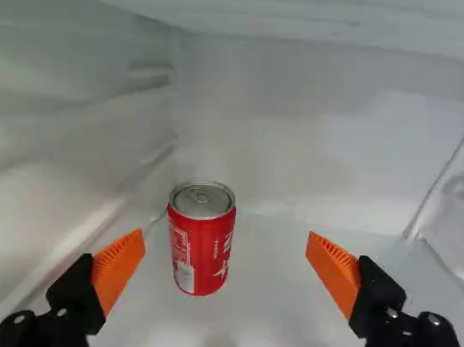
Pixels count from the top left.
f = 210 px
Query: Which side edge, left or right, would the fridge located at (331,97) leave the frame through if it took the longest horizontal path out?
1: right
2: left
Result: 2
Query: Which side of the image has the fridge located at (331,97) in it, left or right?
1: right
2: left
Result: 1
